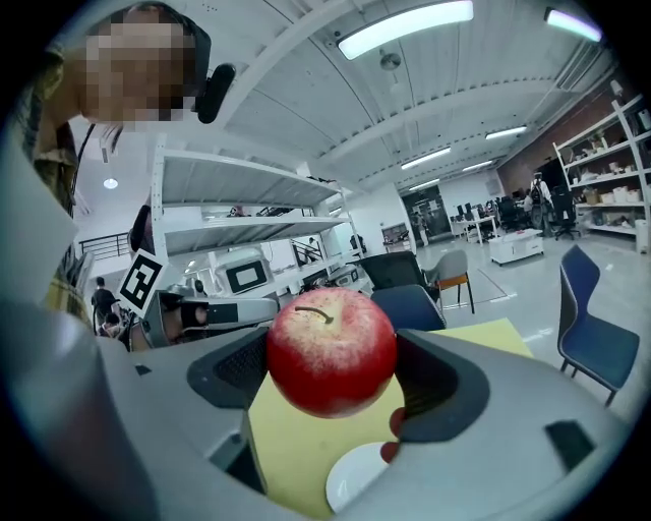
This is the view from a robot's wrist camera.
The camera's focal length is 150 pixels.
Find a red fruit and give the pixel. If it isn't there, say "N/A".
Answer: (331, 351)
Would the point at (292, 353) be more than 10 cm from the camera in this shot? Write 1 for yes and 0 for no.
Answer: 0
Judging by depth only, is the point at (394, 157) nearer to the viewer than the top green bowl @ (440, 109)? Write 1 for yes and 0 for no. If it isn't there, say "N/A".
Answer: N/A
